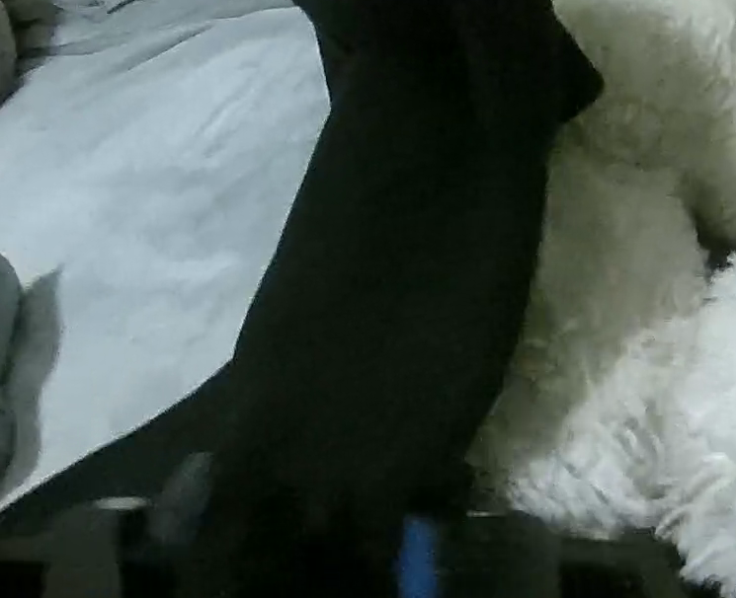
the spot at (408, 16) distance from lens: 10.0 centimeters
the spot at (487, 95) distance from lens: 10.2 centimeters
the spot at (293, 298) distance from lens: 10.8 centimeters
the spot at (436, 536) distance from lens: 8.9 centimeters
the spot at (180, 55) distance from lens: 42.7 centimeters
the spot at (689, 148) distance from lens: 12.9 centimeters
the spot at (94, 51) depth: 59.8 centimeters
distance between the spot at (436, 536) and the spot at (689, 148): 8.8 centimeters
